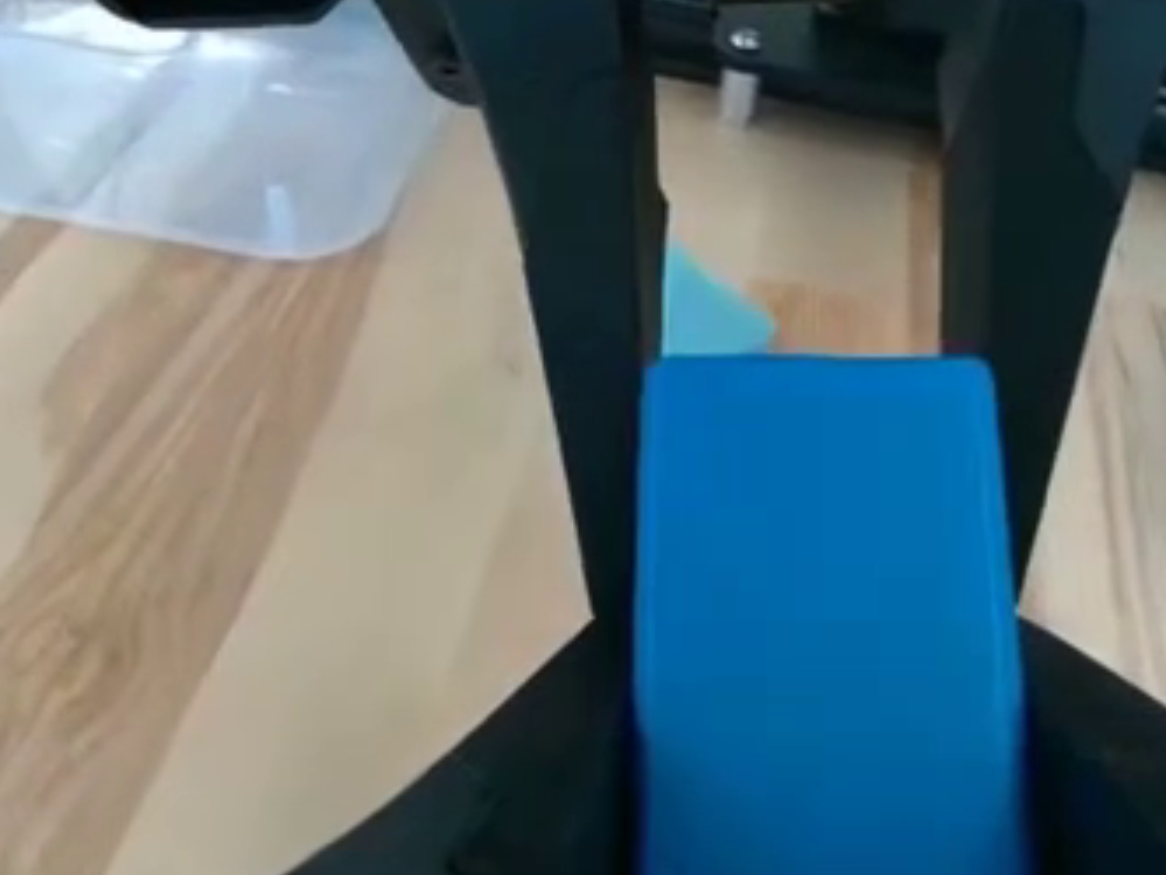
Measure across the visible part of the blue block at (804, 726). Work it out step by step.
Physical size ≈ 2.8 cm
Endpoints: (639, 726), (1024, 726)
Size in the image = 1024 − 639 = 385 px
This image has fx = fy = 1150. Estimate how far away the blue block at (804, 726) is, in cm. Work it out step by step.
Depth = focal length × physical size ÷ size in the image = 1150 × 2.8 ÷ 385 = 8.4 cm
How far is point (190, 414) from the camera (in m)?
0.254
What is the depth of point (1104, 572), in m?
0.255
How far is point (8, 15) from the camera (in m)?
0.348
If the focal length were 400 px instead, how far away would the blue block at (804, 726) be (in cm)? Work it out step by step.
Depth = focal length × physical size ÷ size in the image = 400 × 2.8 ÷ 385 = 2.9 cm
